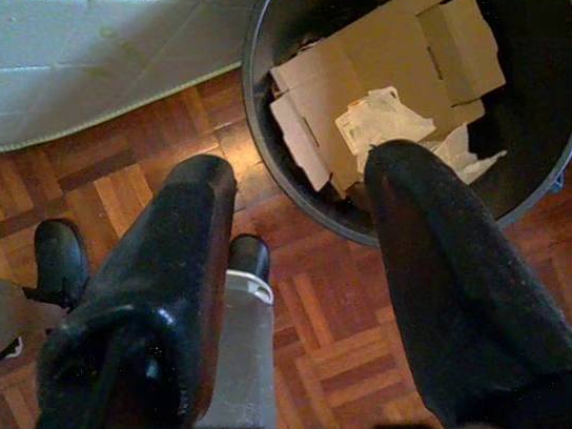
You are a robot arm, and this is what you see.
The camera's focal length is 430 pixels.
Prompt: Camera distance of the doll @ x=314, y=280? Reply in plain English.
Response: No doll in view, so I can't say.

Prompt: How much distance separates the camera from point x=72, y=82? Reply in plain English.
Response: I'd say 17.7 inches.

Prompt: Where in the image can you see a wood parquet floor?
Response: x=328, y=306

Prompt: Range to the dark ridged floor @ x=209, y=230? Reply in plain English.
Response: There isn't a dark ridged floor in this view.

